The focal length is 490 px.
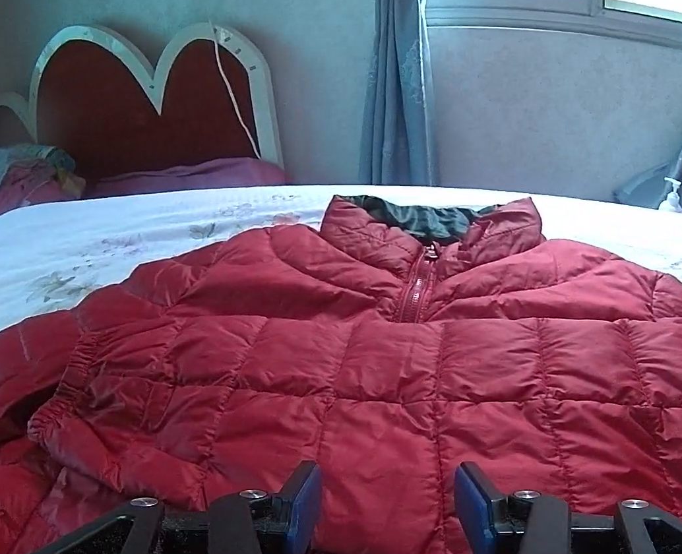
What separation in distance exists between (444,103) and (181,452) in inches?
47.54

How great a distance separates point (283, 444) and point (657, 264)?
342 mm

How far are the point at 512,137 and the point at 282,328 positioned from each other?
1.133m

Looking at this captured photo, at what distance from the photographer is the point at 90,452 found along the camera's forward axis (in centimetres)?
20.3

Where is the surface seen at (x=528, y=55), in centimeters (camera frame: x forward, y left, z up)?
(110.1, -45.7, 58.6)

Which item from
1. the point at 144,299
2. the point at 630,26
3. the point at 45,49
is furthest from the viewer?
the point at 45,49

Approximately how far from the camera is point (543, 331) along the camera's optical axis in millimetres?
251

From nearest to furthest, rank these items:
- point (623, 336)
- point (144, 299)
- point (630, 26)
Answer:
1. point (623, 336)
2. point (144, 299)
3. point (630, 26)

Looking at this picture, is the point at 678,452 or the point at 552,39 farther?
the point at 552,39

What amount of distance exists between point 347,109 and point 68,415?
1.208 meters

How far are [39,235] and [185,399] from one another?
19.43 inches

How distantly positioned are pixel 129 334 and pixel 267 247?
13.3 cm

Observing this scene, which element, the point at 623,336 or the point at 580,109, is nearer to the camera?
the point at 623,336

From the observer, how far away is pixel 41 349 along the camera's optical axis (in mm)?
275

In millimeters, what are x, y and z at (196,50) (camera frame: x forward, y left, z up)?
(1269, 423, 663)

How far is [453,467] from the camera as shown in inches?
7.15

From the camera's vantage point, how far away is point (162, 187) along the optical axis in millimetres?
1395

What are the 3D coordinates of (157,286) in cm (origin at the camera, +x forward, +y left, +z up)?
(35.1, 13.8, -0.4)

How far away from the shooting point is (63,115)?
1466 mm

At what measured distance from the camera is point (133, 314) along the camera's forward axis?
0.311 metres

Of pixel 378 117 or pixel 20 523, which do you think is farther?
pixel 378 117

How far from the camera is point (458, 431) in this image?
0.199 m

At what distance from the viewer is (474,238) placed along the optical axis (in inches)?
14.22
